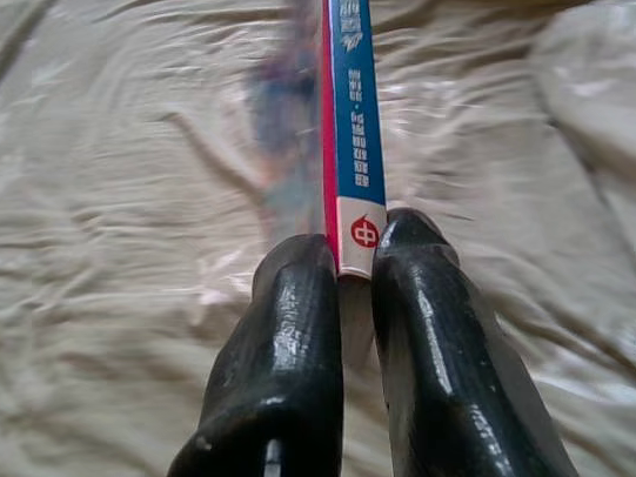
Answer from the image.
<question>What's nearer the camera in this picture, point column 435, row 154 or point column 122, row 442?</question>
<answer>point column 122, row 442</answer>
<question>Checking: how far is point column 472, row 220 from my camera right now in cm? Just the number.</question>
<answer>43.5</answer>
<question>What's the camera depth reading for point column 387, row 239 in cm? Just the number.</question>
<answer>8.4</answer>
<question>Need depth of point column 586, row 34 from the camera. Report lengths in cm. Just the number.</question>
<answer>47.1</answer>
